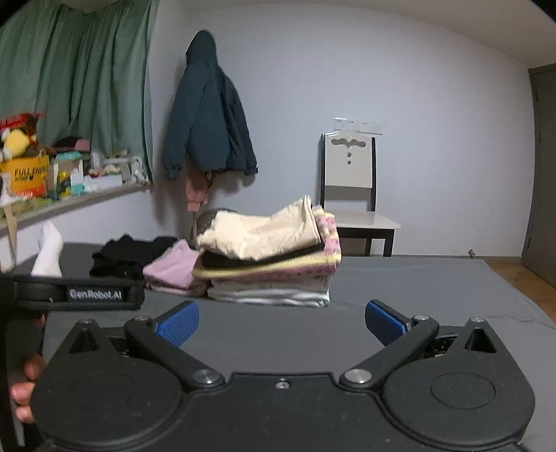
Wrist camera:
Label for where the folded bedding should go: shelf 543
Q: Relative to the camera, is the surface at column 79, row 217 nearer than the chair at column 349, row 174? Write 1 for yes and 0 for no.
A: 1
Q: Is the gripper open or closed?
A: The gripper is open, with its two fingers apart.
Q: Tell me how far into the scene the surface at column 448, row 207 sits, measured from the camera. Reply in plain English.
A: Maybe 5.2 ft.
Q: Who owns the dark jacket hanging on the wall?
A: I can't tell from the photo who owns the jacket.
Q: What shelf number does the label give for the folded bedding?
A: The label gives shelf 543 for the folded bedding.
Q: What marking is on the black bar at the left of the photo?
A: The white text "Gen Robot.AI"
Q: how much further back is the surface at column 348, row 138 compared to the surface at column 462, row 278
Reply in plain English.
A: 3.2 ft farther.
Q: Give the depth of the surface at column 99, row 95 relative to the camera. Reply in plain English.
A: Looks like 3.4 ft.
